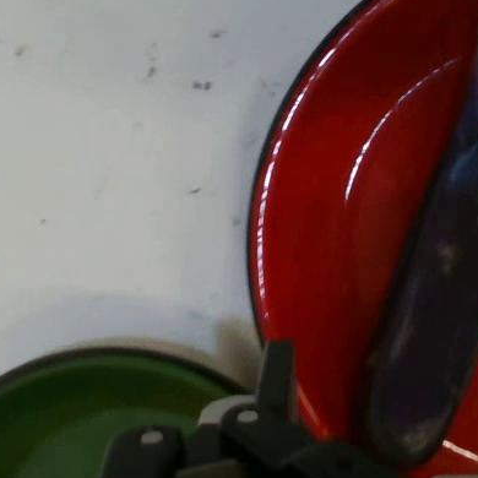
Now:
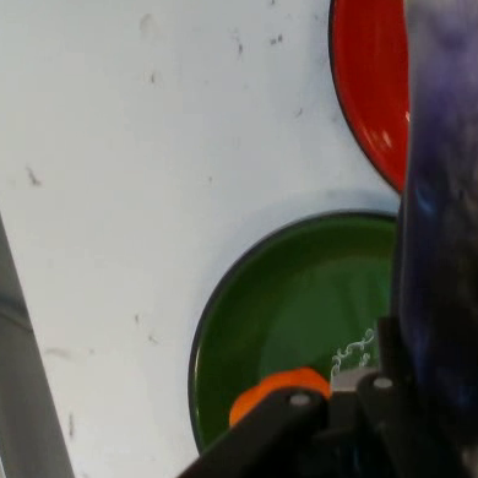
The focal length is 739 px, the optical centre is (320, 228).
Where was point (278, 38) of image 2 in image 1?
[206, 85]
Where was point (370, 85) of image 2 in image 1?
[299, 214]
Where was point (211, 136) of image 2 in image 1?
[69, 165]
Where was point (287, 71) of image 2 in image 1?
[201, 132]
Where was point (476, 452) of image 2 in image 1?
out of view
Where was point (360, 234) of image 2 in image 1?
[210, 397]
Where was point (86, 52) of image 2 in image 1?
out of view
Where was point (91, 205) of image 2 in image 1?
out of view
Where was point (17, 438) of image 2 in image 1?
out of view
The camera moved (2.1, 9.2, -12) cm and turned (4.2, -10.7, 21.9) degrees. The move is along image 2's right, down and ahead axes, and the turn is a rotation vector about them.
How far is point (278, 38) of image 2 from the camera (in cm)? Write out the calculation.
Match in image 1: (206, 85)
Lens distortion: small
Corrected for the turn = (206, 85) rotated by (-4.2, 10.7, -21.9) degrees = (308, 167)
Shift in y = 167 - 38 = 129 px
Pixels from centre = 167 - 228 = -61 px
Depth = (focal length · move down - pixels from centre · move ahead) / shift = (739 · 9.2 - (-61) · (-12)) / 129 = (6798.8 - 732) / 129 = 6066.8 / 129 = 47.0 cm
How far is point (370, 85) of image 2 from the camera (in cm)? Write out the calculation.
Match in image 1: (299, 214)
Lens distortion: small
Corrected for the turn = (299, 214) rotated by (-4.2, 10.7, -21.9) degrees = (441, 250)
Shift in y = 250 - 85 = 165 px
Pixels from centre = 250 - 228 = 22 px
Depth = (focal length · move down - pixels from centre · move ahead) / shift = (739 · 9.2 - 22 · (-12)) / 165 = (6798.8 - (-264)) / 165 = 7062.8 / 165 = 42.8 cm
